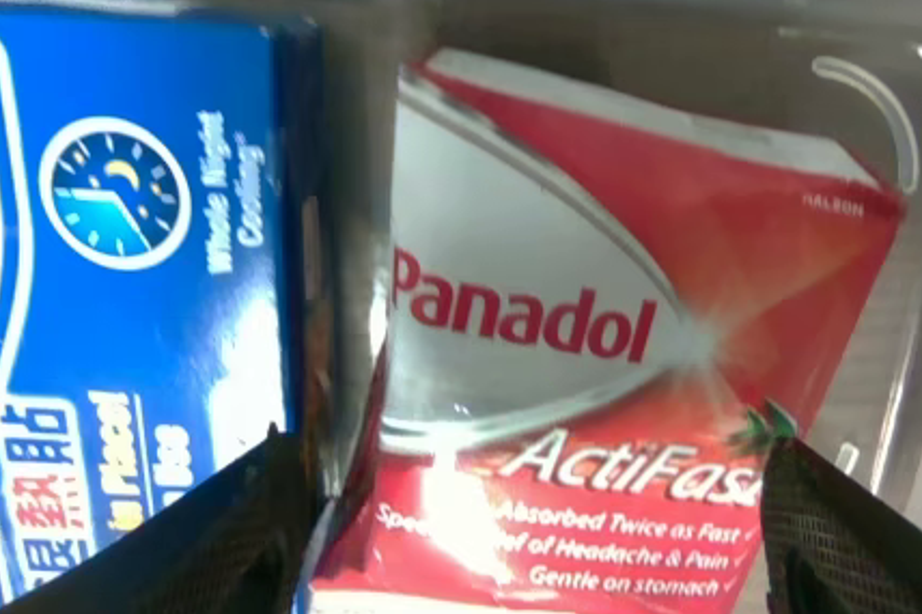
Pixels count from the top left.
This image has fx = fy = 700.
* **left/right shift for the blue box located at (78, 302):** 6 cm to the left
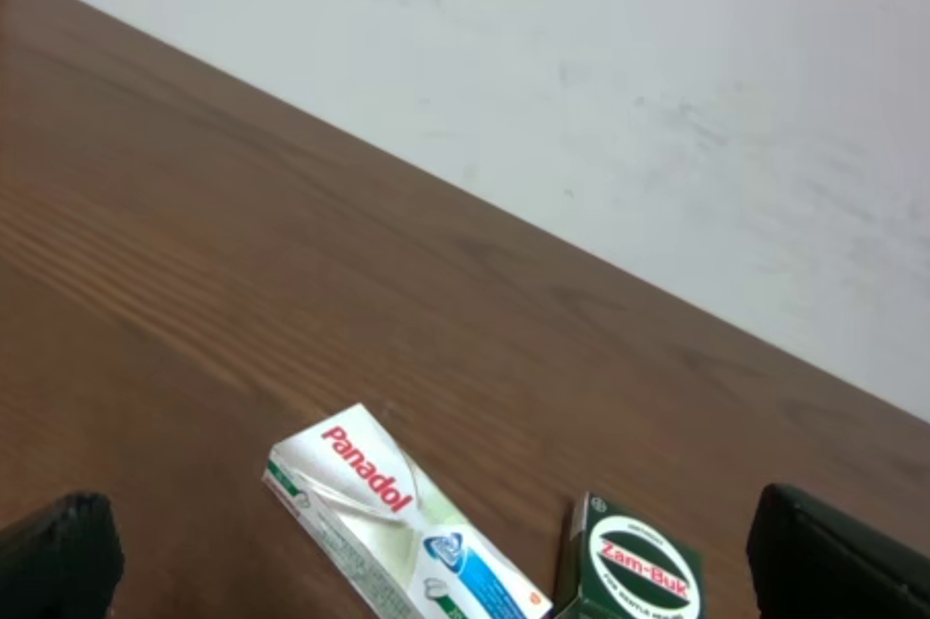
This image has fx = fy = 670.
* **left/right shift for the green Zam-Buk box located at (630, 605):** 9 cm to the right
